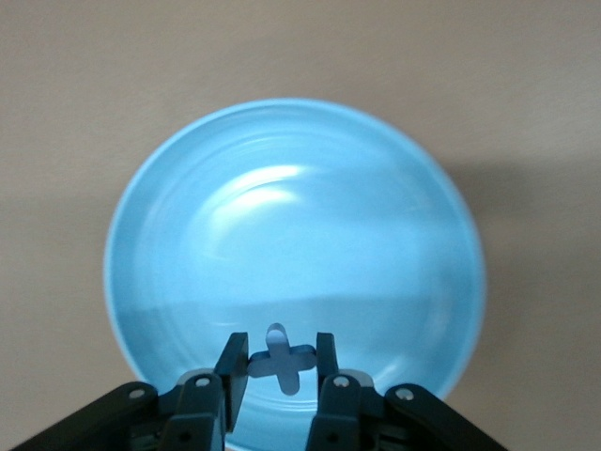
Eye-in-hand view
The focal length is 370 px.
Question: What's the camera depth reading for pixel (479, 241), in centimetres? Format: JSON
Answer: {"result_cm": 20.3}

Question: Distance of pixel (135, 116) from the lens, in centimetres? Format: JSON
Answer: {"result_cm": 21.0}

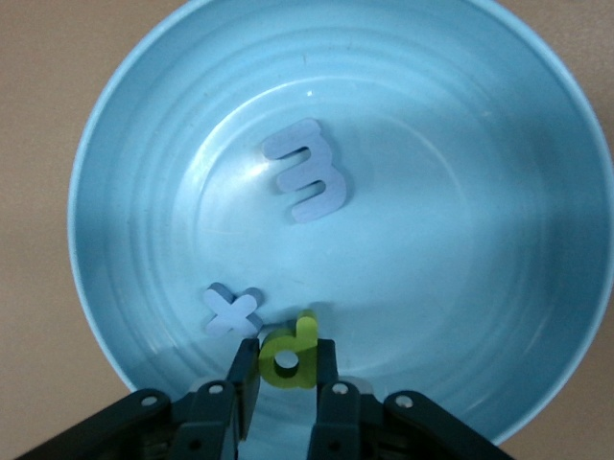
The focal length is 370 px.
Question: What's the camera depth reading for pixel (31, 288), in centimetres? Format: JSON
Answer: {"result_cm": 18.2}

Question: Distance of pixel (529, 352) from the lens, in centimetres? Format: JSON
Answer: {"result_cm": 14.5}

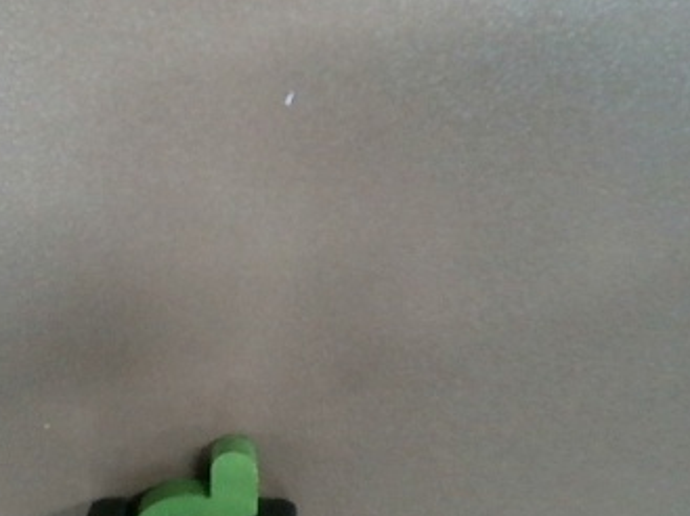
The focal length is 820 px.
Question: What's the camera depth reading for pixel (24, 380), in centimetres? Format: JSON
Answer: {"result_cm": 14.4}

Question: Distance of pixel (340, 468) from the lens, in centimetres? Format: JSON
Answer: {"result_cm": 15.5}

